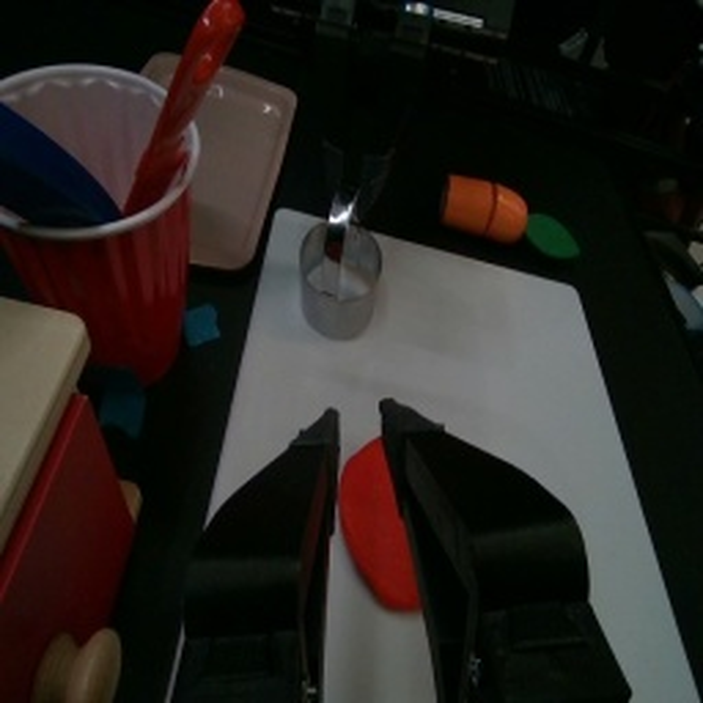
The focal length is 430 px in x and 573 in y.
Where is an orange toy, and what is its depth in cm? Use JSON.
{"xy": [487, 204], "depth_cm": 36.3}
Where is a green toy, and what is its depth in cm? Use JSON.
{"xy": [556, 237], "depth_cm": 39.1}
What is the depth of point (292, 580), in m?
0.070
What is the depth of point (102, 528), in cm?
16.8
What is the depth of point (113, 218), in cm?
17.2
